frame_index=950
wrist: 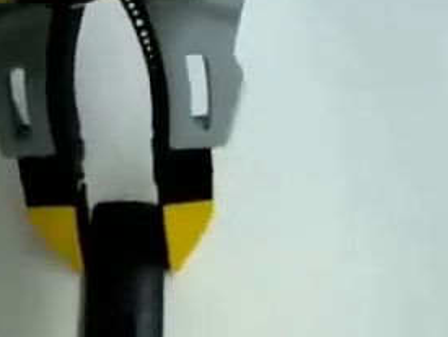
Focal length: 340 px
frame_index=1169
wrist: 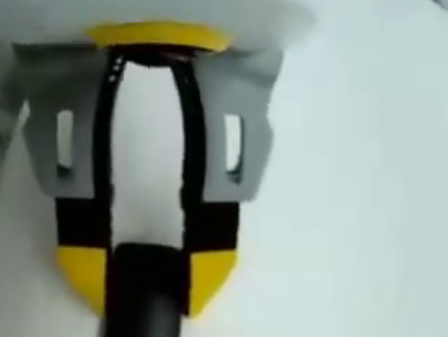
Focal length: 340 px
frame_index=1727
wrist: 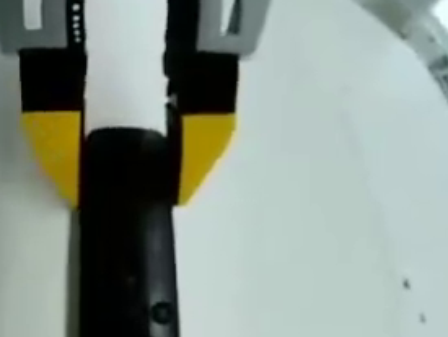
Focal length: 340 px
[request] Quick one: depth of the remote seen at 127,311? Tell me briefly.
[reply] Roughly 10.9 cm.
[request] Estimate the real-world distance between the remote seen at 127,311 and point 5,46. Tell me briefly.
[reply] Close to 10.2 cm.
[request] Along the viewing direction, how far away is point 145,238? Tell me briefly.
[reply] Point 145,238 sits about 12.7 cm away.
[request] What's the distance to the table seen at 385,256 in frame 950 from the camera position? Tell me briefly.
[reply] 20.1 cm from the camera.
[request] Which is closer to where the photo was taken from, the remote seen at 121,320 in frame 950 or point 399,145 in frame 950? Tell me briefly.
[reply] The remote seen at 121,320 in frame 950, by the look of it.
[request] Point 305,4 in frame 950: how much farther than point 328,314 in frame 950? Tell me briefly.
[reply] Point 305,4 in frame 950 is farther by 15.6 cm.
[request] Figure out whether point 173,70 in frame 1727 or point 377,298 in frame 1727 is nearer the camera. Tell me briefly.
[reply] point 173,70 in frame 1727
